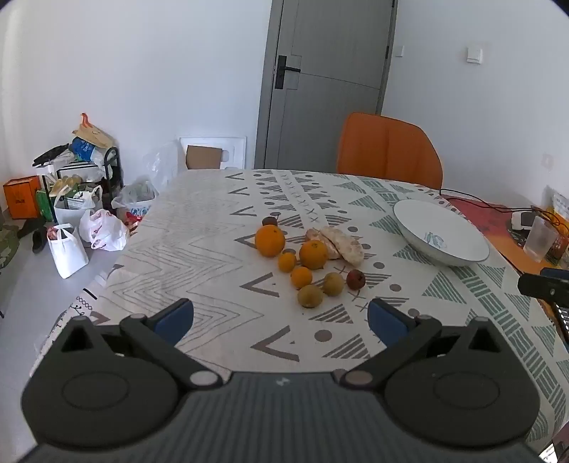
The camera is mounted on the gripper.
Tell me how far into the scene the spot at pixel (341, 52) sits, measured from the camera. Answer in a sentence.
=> Relative to the camera, the spot at pixel (341, 52) sits at a depth of 145.0 cm.
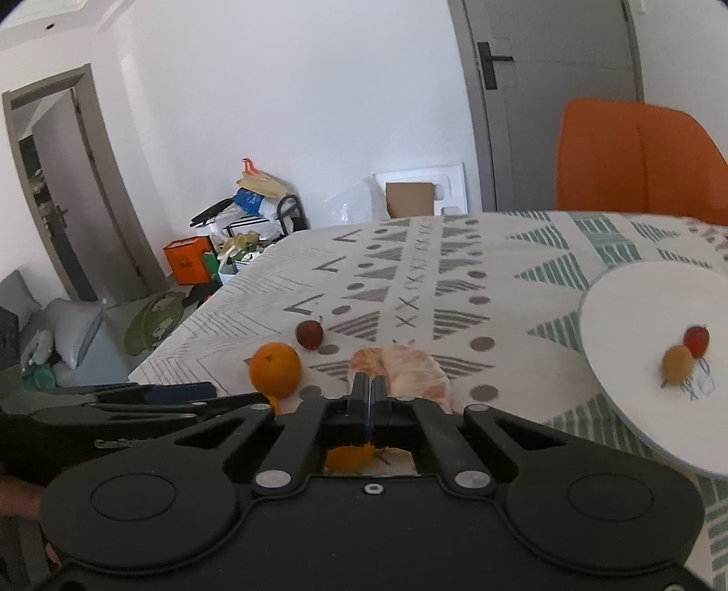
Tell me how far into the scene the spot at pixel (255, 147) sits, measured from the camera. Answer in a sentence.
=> Relative to the camera, the spot at pixel (255, 147) sits at a depth of 175.6 cm.
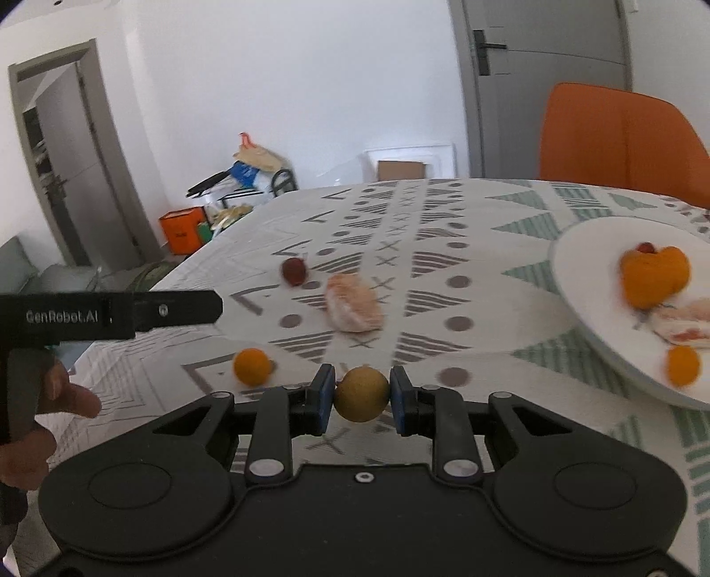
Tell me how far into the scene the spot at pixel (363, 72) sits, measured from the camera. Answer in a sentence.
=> Relative to the camera, the spot at pixel (363, 72) sits at a depth of 139.7 cm.
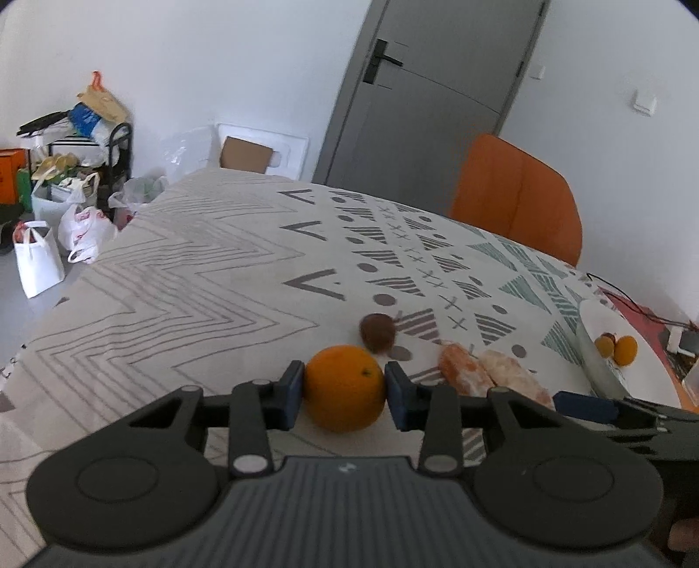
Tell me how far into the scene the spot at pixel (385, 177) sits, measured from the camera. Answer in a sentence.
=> Relative to the camera, the spot at pixel (385, 177) sits at a depth of 161.7 cm.
